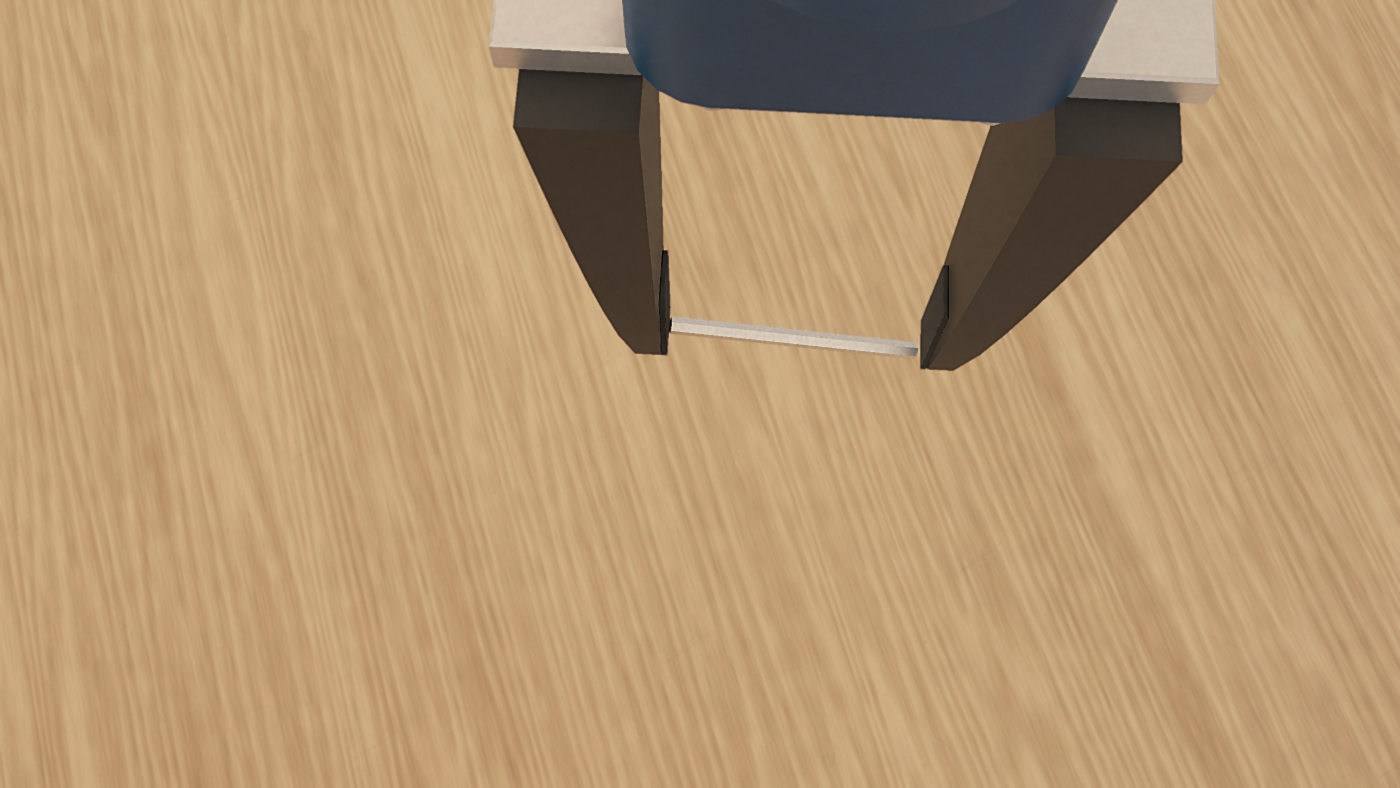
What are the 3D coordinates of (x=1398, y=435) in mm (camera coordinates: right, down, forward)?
(687, 41, 1464)

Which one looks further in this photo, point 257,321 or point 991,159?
point 257,321

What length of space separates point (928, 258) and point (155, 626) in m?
0.830

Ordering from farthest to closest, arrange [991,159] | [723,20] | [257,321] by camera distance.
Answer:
[257,321]
[991,159]
[723,20]

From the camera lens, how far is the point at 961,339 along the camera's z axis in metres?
0.267

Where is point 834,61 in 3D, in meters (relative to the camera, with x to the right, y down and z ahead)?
(0.015, -0.037, 0.167)

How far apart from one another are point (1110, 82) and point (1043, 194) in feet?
0.063

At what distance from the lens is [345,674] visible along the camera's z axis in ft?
4.472

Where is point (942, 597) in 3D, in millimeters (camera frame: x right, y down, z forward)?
(228, 191, 1399)

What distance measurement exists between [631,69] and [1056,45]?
54 mm

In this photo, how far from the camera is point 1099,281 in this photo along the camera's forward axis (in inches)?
59.74

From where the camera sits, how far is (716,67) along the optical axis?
17.0 centimetres

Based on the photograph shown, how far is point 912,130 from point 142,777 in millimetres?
984

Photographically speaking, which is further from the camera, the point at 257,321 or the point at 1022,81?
the point at 257,321

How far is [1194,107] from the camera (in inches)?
62.68

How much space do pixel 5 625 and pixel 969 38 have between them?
1.408m

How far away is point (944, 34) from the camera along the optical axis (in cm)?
16.1

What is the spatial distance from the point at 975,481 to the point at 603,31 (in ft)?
4.239

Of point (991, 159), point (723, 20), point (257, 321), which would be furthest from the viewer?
point (257, 321)

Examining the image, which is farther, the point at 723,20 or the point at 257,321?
the point at 257,321

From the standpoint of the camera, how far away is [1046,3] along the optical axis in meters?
0.154

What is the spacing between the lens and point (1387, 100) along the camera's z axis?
159.9cm

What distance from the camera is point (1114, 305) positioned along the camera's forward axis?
1508 millimetres
